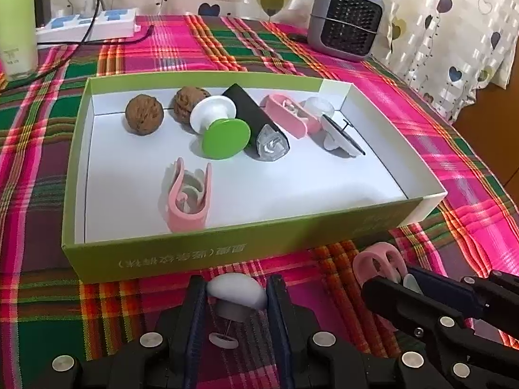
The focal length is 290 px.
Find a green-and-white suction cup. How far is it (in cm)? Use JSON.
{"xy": [221, 130], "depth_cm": 18.0}
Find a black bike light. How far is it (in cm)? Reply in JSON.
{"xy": [260, 123], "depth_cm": 19.3}
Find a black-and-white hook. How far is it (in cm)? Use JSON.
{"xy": [340, 130], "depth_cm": 21.0}
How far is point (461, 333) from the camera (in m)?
0.081
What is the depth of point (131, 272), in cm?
13.0
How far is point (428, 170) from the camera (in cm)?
19.0
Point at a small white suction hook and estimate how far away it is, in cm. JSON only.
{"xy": [238, 290], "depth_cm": 10.9}
